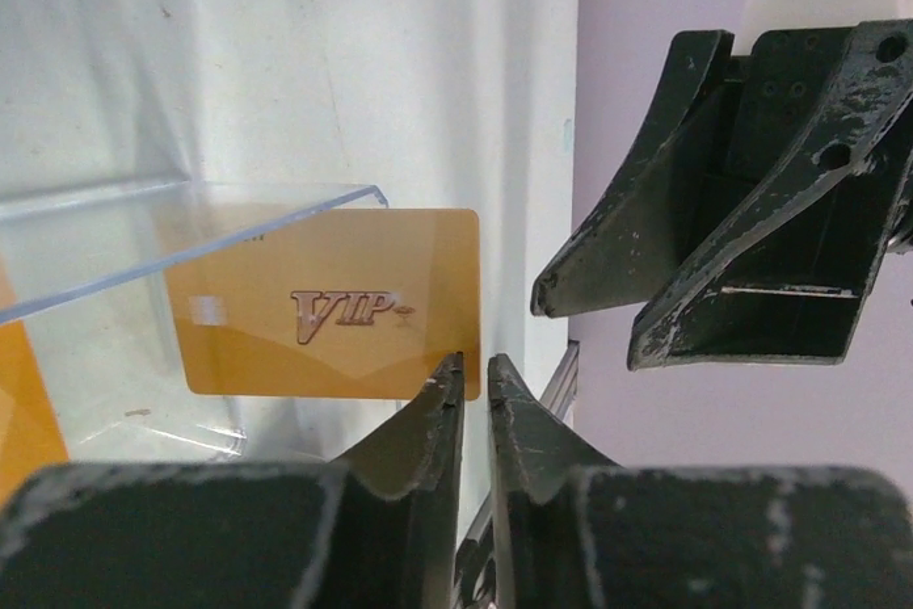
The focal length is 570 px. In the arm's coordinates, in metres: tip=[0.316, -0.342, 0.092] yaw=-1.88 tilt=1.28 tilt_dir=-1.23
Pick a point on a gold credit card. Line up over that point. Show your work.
Gold credit card: at (324, 310)
Spot straight below the gripper: (405, 357)
Gap right in the picture ≈ -0.011 m
Gap up in the picture ≈ 0.014 m
Picture right, in the arm's axes = (cos(yaw), sin(yaw)) = (cos(-1.88), sin(-1.88)) = (-0.304, -0.953)
Picture up, in the arm's axes = (-sin(yaw), cos(yaw)) = (0.953, -0.304)
Move = gap right * picture right + gap up * picture up = -0.011 * (-0.304, -0.953) + 0.014 * (0.953, -0.304) = (0.017, 0.006) m
New position = tip + move = (0.316, -0.342) + (0.017, 0.006) = (0.333, -0.336) m
Distance to move = sqrt(0.017^2 + 0.006^2) = 0.018 m
Lined up to begin with (within 0.02 m)? 0.018 < 0.02, so yes
